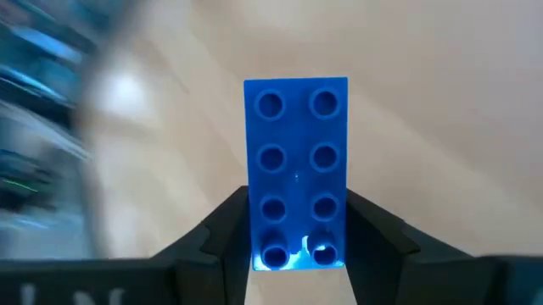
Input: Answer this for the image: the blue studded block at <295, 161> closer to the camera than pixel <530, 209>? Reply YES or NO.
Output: YES
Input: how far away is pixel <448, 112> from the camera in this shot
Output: 12.8 cm
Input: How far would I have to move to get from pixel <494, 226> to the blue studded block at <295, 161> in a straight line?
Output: 9.4 cm
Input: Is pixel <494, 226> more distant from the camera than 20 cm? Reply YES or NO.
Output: NO
